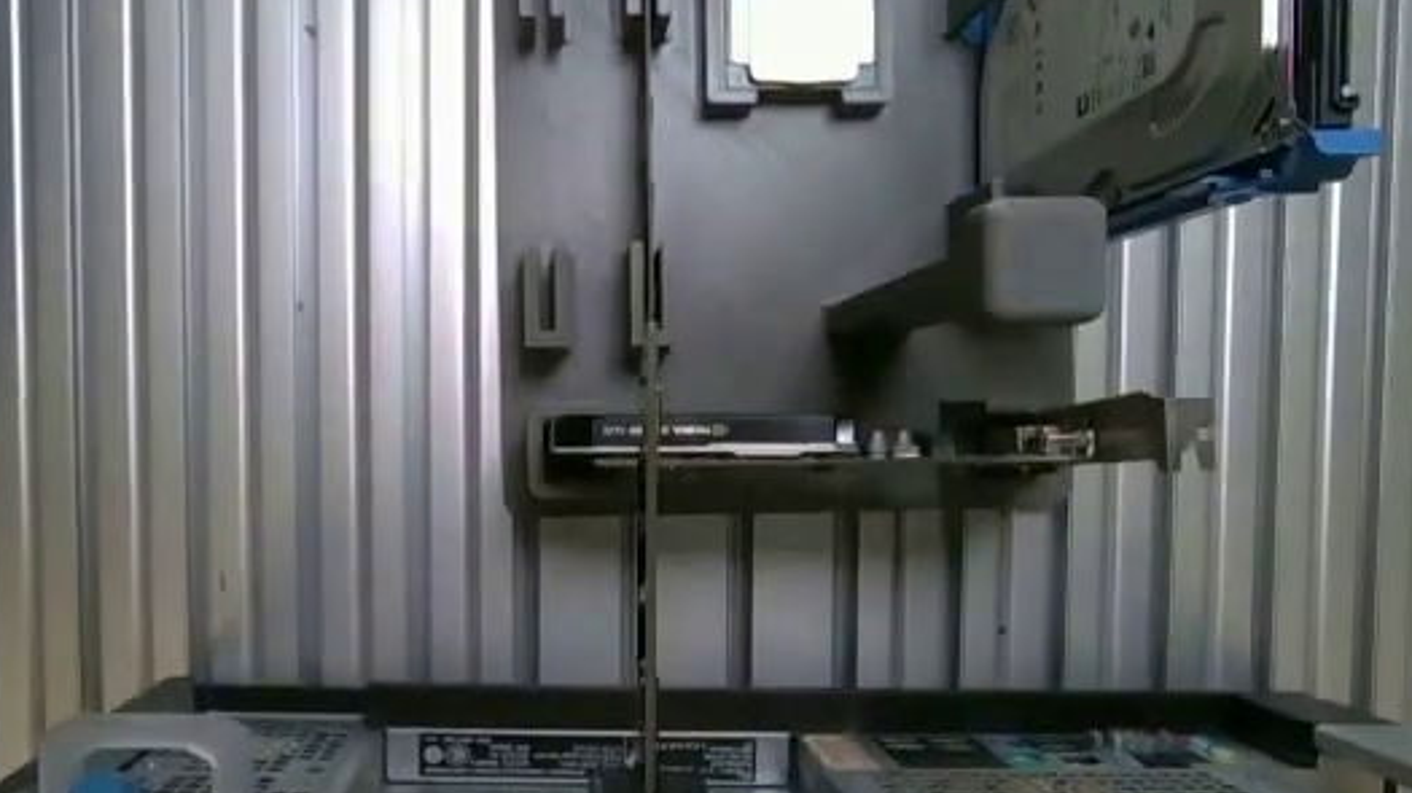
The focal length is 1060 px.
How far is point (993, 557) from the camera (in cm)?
39.4
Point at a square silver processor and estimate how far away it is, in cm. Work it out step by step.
Location: (805, 12)
Opposite edges: (730, 21), (875, 21)
Size in pixels = 875 - 730 = 145 px
Real size: about 5.0 cm
Distance = focal length * real size / size in pixels = 1060 * 5.0 / 145 = 36.6 cm
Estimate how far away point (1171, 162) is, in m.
0.269
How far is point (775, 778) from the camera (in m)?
0.375
